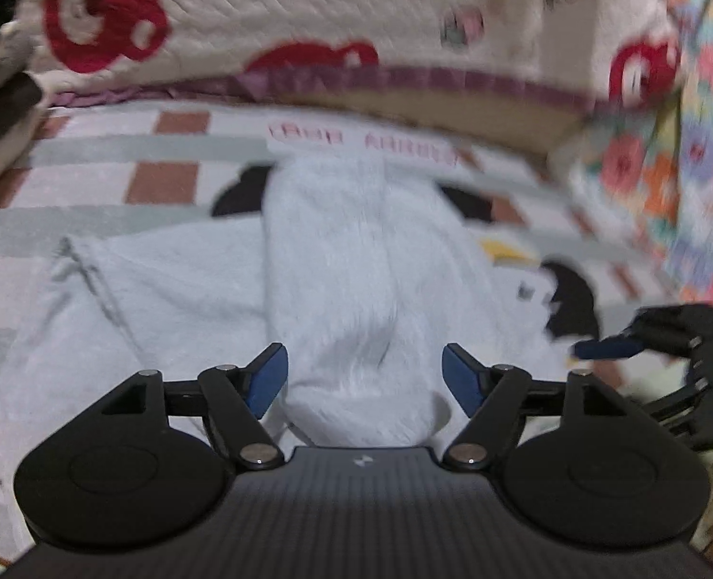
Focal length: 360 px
### Which object lies further away from the lens, point (x=367, y=26) or point (x=134, y=287)? Return JSON.
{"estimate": "point (x=367, y=26)"}

### For the log: distance between point (x=214, y=387) and the pale blue-white garment at (x=337, y=278), in cm? Return JSON.
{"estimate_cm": 12.8}

### Is point (x=136, y=177) or the pale blue-white garment at (x=337, y=278) the nearer one? Return JSON.
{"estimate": "pale blue-white garment at (x=337, y=278)"}

### Point (x=187, y=366) or point (x=165, y=97), which one's closer? Return JSON.
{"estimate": "point (x=187, y=366)"}

